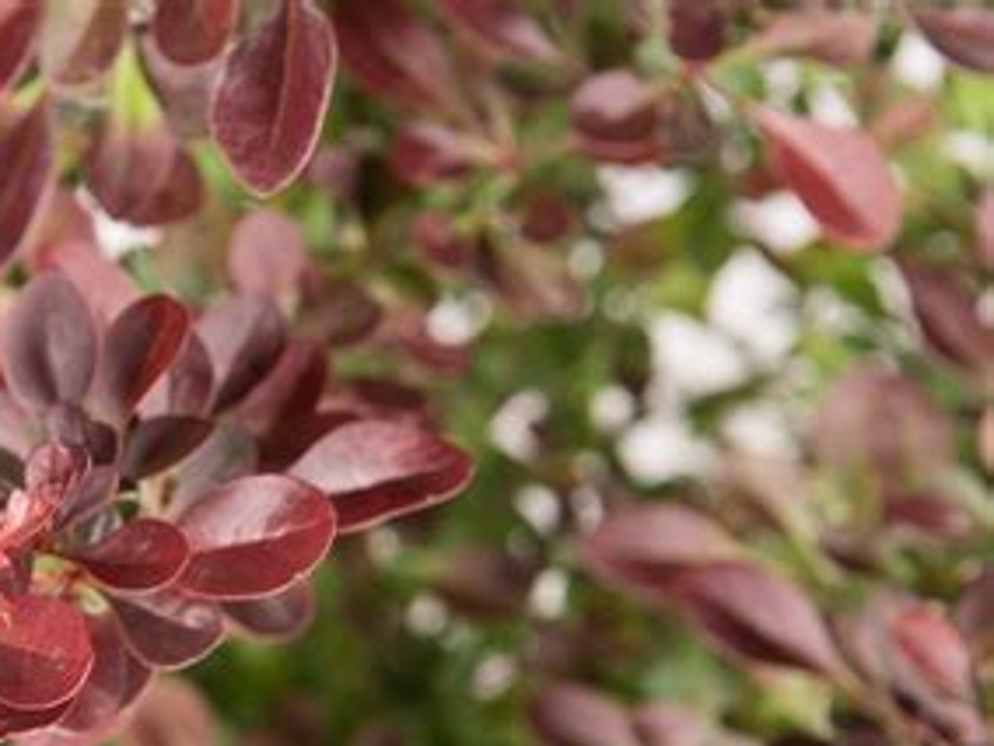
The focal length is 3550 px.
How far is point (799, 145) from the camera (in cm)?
42.7
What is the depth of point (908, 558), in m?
0.491
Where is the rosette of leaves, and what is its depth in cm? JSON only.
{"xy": [47, 527], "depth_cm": 35.2}
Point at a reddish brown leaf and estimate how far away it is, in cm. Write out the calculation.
Location: (834, 176)
Edges: (757, 110), (894, 236)
Size in the image = sqrt((894 - 757)^2 + (236 - 110)^2) = 186 px
Real size: about 2.2 cm
Depth = focal length * real size / size in the image = 3550 * 2.2 / 186 = 42.0 cm
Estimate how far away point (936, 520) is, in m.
0.473
